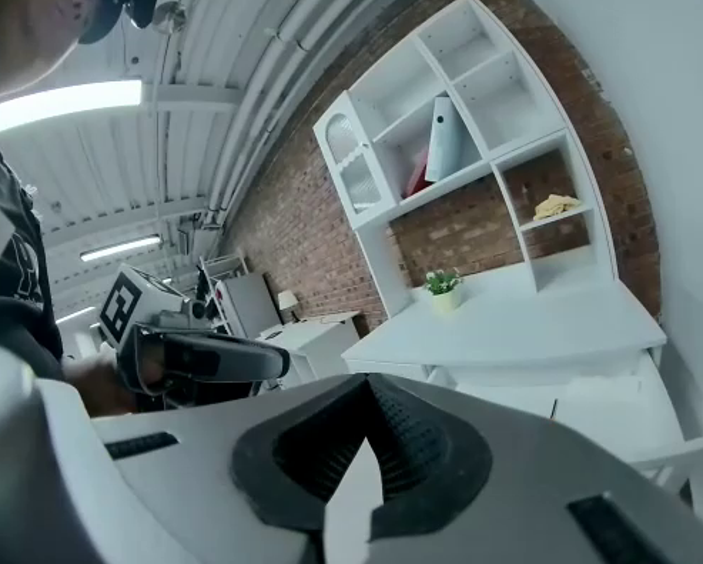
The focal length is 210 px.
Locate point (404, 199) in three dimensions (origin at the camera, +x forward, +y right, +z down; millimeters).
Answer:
(920, 238, -378)

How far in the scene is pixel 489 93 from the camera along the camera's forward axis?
62.3 centimetres

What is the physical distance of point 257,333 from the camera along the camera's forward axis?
258.5cm

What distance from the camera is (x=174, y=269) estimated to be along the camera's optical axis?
165.95 inches

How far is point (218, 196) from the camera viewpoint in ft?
7.946

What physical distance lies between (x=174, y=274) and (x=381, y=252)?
16.926ft

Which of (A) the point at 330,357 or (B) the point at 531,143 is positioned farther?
(A) the point at 330,357

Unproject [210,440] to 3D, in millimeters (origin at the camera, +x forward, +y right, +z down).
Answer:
(46, -39, 43)

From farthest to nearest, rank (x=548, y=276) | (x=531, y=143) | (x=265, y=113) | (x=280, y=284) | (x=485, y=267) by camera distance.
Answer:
1. (x=280, y=284)
2. (x=265, y=113)
3. (x=485, y=267)
4. (x=548, y=276)
5. (x=531, y=143)

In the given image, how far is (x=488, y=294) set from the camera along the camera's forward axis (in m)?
0.850

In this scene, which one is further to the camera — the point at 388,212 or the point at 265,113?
the point at 265,113

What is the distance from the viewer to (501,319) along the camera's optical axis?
0.611 metres

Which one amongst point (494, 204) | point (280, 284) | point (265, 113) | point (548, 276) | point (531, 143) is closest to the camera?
point (531, 143)

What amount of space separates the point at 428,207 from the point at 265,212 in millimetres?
1953

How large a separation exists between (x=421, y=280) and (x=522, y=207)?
2.297 feet

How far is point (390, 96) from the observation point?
930 mm

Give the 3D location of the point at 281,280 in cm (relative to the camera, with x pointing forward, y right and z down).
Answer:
(258.4, -85.3, -1.4)

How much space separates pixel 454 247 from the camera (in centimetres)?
107.7

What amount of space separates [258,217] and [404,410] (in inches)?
112.64

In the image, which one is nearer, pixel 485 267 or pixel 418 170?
pixel 418 170

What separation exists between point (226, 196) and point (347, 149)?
7.325ft

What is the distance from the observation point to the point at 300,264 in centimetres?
218.9

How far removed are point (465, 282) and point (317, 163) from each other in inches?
55.72
